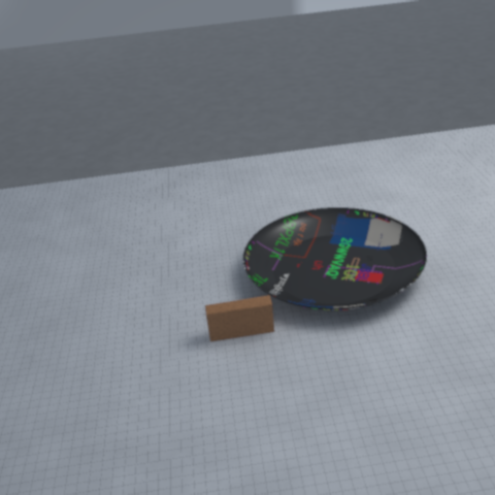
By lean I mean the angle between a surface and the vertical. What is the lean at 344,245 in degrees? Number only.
90
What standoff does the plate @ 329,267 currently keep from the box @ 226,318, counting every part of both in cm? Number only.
1.2
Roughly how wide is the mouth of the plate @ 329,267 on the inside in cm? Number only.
20.6
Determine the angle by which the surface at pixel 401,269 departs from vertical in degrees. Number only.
67
